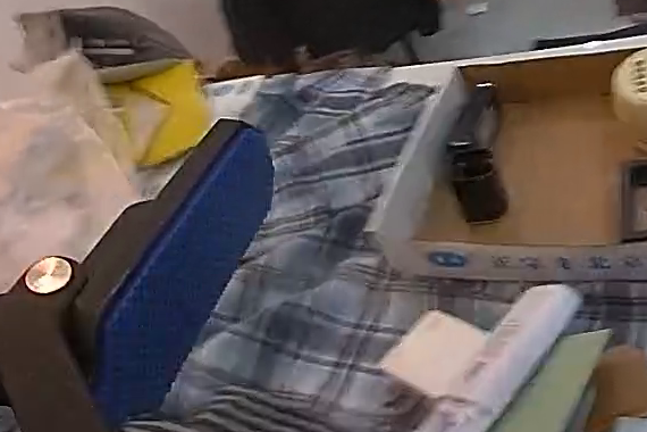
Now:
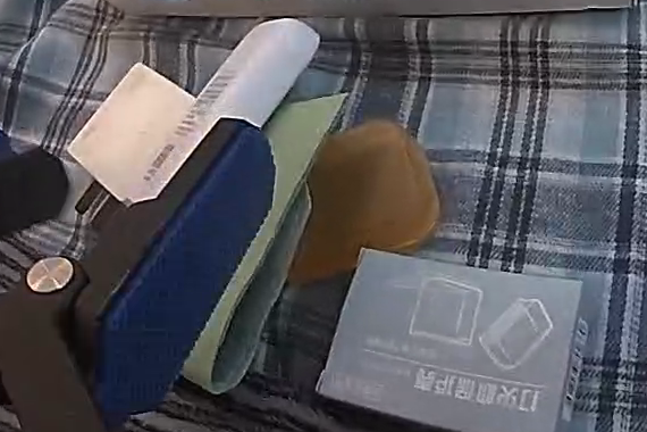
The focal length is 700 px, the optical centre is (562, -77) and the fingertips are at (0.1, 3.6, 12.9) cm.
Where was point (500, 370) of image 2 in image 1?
out of view
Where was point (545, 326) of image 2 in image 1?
out of view
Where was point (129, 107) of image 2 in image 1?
[432, 340]
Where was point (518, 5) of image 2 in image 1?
out of view
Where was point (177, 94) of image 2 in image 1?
[473, 332]
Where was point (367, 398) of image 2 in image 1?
out of view
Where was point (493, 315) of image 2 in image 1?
out of view
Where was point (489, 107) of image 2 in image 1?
out of view
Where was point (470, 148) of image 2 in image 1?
out of view
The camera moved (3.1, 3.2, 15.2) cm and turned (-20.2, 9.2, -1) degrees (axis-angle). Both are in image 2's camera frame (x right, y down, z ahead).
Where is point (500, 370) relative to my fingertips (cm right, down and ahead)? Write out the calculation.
In image 1: out of view, so can't triangulate
Estimated depth ≈ 14.6 cm
Right of the camera ≈ -1.5 cm
Down from the camera ≈ 10.9 cm
Offset = (right, down, depth) − fingertips = (-1.5, 10.9, 14.6) − (0.1, 3.6, 12.9) = (-1.6, 7.3, 1.7) cm
Between the fingers? no
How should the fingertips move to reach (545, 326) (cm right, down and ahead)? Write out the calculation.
In image 1: out of view, so can't triangulate
Estimated depth ≈ 15.4 cm
Right of the camera ≈ -0.4 cm
Down from the camera ≈ 10.1 cm
Offset = (right, down, depth) − fingertips = (-0.4, 10.1, 15.4) − (0.1, 3.6, 12.9) = (-0.5, 6.5, 2.5) cm
Between the fingers? no
